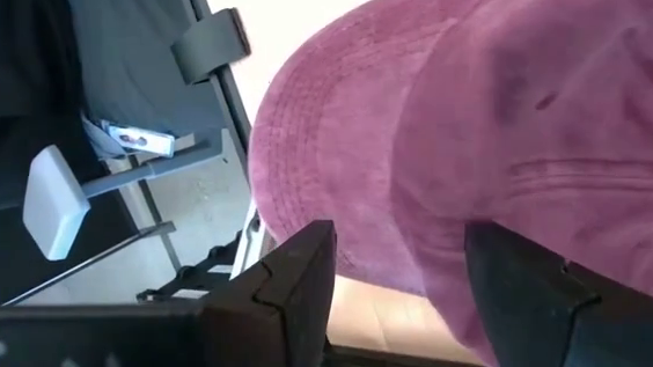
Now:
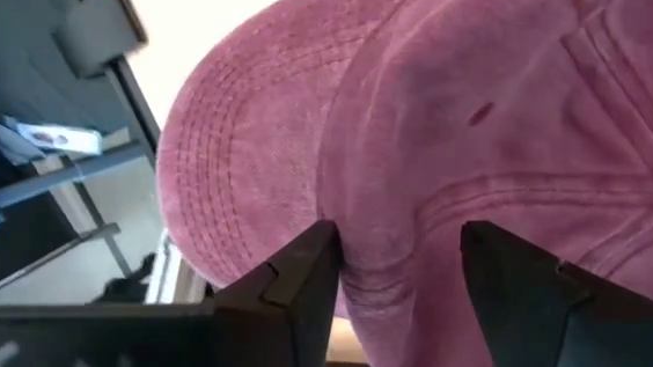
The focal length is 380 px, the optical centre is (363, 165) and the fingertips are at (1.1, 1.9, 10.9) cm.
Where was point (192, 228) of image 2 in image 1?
[276, 195]
